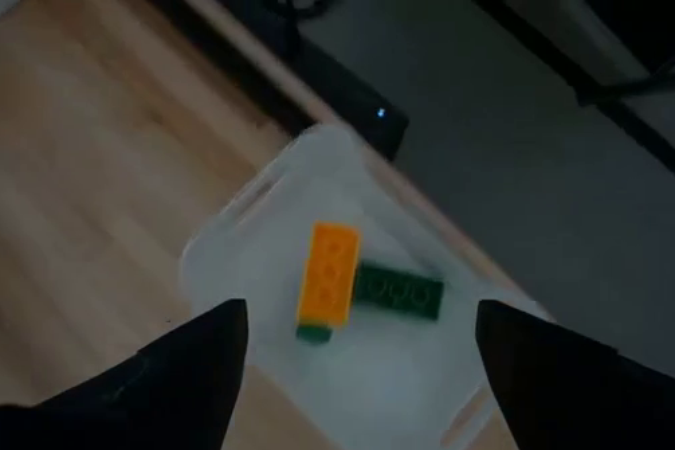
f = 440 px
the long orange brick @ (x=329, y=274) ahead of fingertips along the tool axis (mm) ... 160
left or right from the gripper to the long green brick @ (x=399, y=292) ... right
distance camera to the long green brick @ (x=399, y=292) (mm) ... 315
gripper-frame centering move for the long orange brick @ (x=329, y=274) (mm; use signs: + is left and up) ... 9, -62
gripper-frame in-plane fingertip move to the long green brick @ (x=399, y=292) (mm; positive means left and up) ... -42, -88
